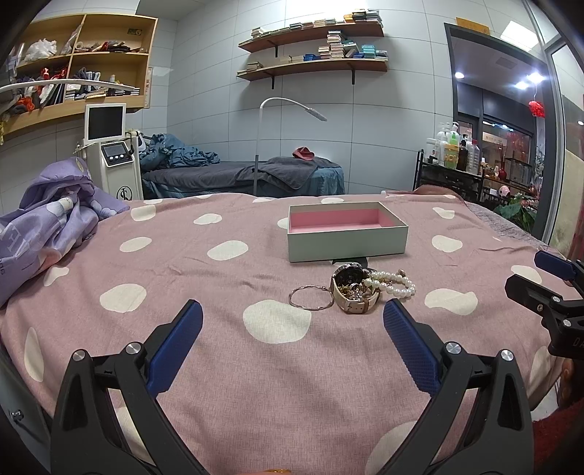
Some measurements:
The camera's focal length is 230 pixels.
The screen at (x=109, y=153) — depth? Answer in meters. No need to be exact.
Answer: 1.01 meters
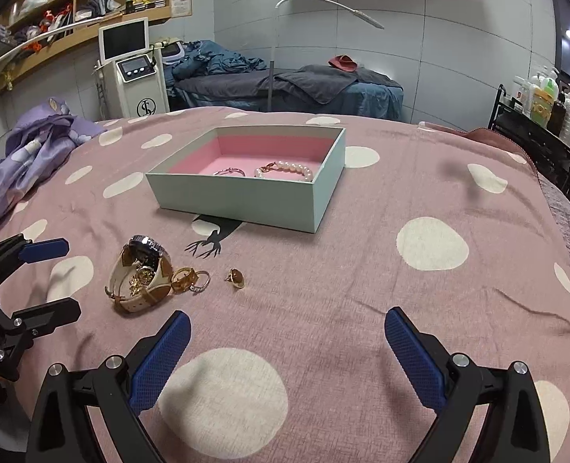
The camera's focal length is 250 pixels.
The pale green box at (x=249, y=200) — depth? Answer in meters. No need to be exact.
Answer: 0.21 meters
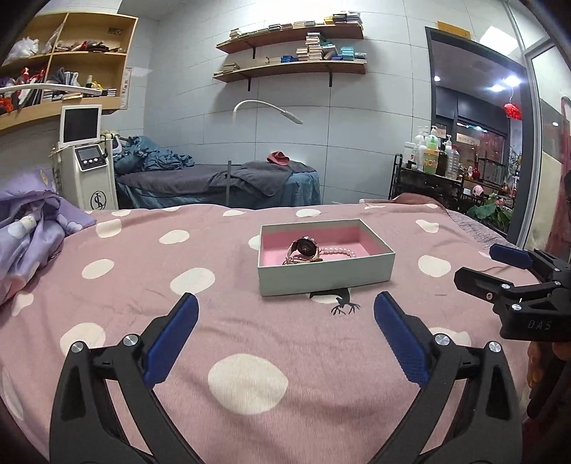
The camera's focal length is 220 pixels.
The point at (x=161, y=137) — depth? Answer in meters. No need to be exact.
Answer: 2.13 meters
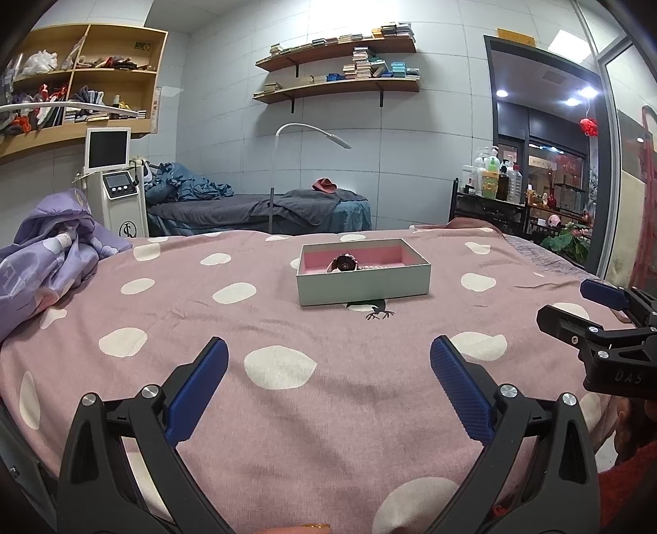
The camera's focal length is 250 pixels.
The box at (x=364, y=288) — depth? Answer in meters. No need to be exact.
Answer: 0.36 meters
